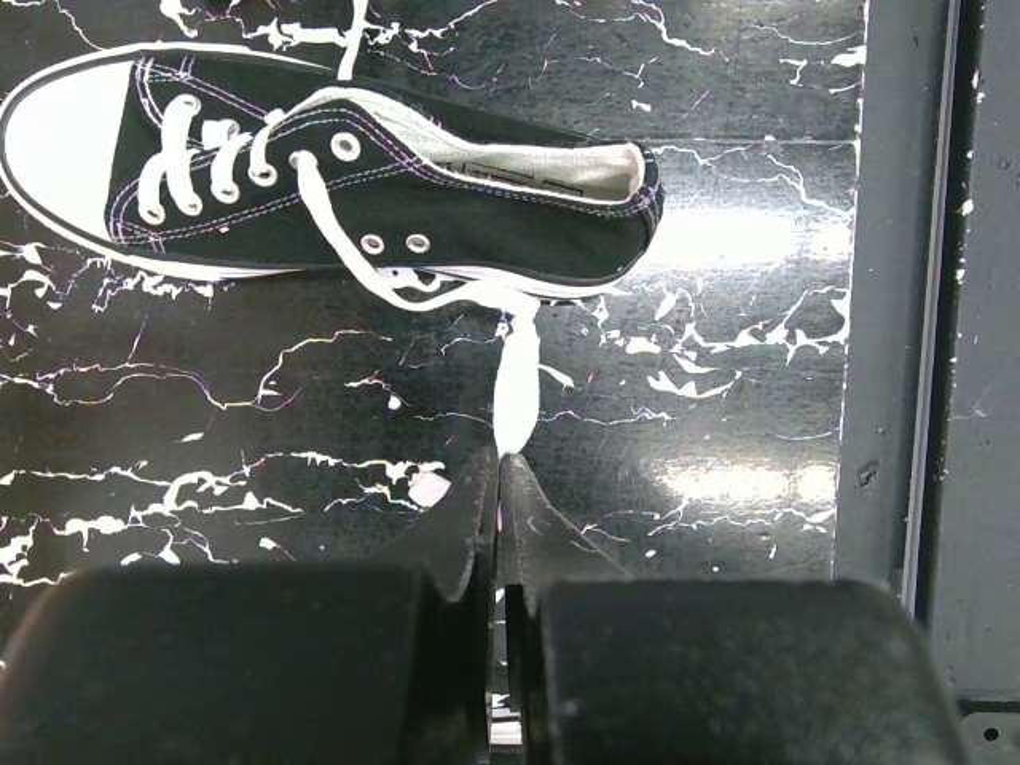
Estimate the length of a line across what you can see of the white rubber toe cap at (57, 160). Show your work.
Physical size ~ 5.6 cm
Opposite edges: (50, 223), (69, 73)
Size in the image = sqrt((69 - 50)**2 + (223 - 73)**2) = 151 px
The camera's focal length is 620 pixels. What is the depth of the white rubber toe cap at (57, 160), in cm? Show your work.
Depth = focal length * physical size / size in the image = 620 * 5.6 / 151 = 23.0 cm
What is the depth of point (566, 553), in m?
0.085
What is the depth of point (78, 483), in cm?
28.8
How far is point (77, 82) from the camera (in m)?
0.229
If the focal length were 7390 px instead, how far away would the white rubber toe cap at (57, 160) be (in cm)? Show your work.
Depth = focal length * physical size / size in the image = 7390 * 5.6 / 151 = 274.1 cm
